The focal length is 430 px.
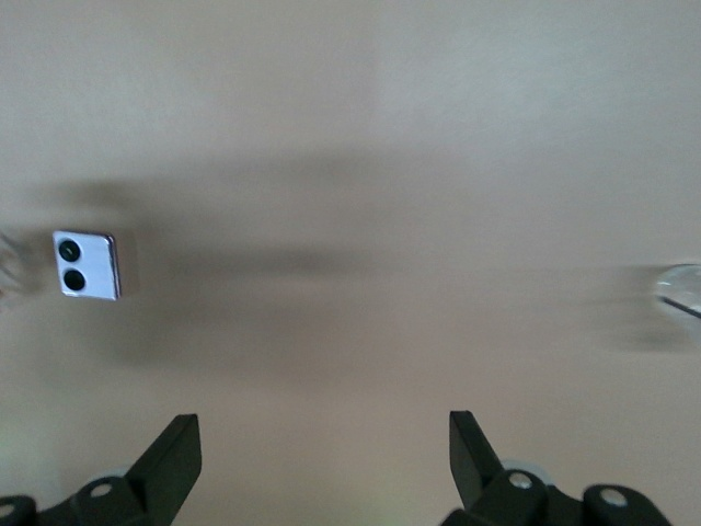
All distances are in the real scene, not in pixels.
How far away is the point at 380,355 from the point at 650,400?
0.325 m

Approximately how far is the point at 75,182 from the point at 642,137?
0.640 meters

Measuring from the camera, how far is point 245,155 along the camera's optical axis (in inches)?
18.83

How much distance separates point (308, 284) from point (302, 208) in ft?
0.306

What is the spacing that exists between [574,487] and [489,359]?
223 millimetres

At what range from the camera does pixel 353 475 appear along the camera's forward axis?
1.982 feet

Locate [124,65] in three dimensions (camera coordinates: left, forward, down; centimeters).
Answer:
(25.4, 46.6, -22.2)

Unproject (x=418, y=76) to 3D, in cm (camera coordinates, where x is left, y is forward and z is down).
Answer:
(-6.6, 42.7, -19.1)

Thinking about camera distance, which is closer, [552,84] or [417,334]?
[552,84]

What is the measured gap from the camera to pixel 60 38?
46.7cm

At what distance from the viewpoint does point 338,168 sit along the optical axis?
468 mm

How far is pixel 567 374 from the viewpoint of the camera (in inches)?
19.90

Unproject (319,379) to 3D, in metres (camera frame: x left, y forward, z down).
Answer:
(0.045, 0.560, 0.152)

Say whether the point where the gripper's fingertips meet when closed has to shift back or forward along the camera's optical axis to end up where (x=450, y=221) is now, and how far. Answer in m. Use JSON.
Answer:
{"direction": "forward", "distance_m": 0.305}

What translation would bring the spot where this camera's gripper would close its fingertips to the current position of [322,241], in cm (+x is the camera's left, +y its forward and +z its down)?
(2.5, 33.4, -8.7)

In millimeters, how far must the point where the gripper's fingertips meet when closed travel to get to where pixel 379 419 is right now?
430

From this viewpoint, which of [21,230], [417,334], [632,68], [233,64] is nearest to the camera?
[632,68]

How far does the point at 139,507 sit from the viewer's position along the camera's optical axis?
3.81 inches

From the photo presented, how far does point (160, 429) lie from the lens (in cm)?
62.9

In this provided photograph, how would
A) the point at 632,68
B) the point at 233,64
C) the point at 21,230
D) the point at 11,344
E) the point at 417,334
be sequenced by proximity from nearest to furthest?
the point at 632,68, the point at 233,64, the point at 417,334, the point at 21,230, the point at 11,344

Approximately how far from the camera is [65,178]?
1.711 ft

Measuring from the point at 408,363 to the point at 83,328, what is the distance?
0.452m

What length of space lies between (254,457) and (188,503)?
16.2cm

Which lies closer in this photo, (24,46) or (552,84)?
(552,84)

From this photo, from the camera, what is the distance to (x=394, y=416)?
22.08 inches

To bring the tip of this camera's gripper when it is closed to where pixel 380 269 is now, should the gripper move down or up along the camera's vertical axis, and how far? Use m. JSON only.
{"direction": "up", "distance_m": 0.055}

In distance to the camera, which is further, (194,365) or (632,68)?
(194,365)
